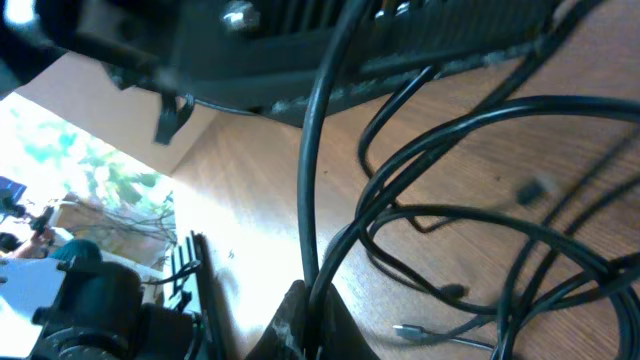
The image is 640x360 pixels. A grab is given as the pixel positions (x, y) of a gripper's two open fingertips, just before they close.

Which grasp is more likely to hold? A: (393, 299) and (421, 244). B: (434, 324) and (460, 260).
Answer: A

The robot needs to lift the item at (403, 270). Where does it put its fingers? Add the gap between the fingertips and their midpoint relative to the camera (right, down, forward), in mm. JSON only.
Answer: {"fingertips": [[389, 292], [415, 245]], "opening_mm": 43, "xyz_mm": [69, 72, 261]}

